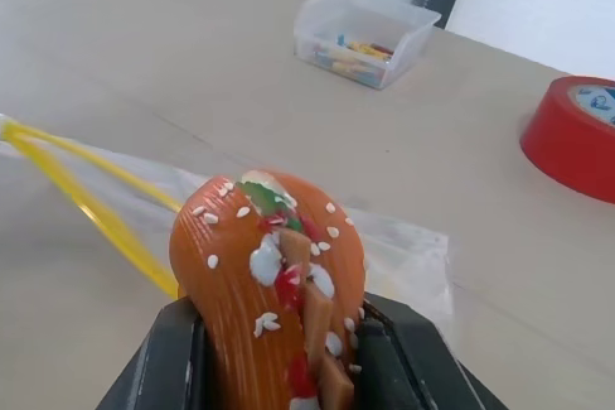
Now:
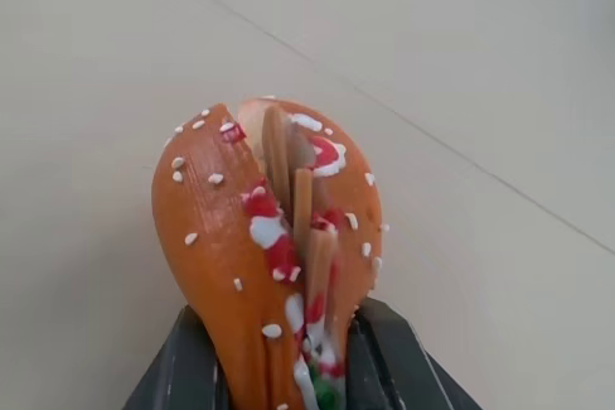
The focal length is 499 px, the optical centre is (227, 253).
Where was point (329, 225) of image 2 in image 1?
moved
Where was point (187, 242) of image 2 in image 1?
moved
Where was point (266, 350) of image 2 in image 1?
moved
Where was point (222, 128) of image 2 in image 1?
moved
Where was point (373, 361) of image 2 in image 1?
on the gripper
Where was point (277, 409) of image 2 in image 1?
moved
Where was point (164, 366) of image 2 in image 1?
on the gripper
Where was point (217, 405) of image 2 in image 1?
on the gripper
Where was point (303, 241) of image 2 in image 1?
moved
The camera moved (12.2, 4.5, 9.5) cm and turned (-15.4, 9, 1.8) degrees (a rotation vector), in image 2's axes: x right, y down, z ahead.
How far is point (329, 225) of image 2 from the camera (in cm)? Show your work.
Same point in image 1: it moved, so can't triangulate
Estimated depth ~ 7.4 cm
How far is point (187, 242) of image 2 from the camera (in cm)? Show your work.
Same point in image 1: it moved, so can't triangulate
Estimated depth ~ 7.4 cm
